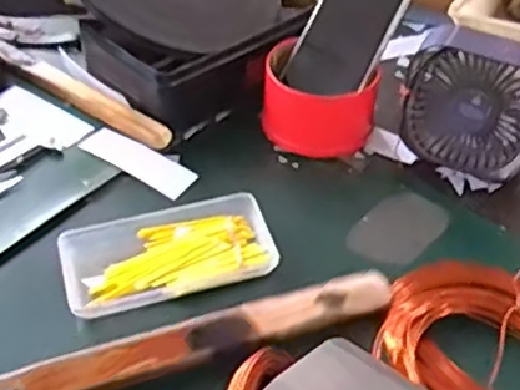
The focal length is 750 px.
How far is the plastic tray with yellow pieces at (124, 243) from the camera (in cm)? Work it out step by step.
Opposite edges: (62, 281), (270, 232)
Actual size: about 16.2 cm
Size in pixels = sqrt((270 - 62)^2 + (281 - 232)^2) = 214 px
Distance from the camera = focal length * actual size / size in pixels = 750 * 16.2 / 214 = 56.8 cm
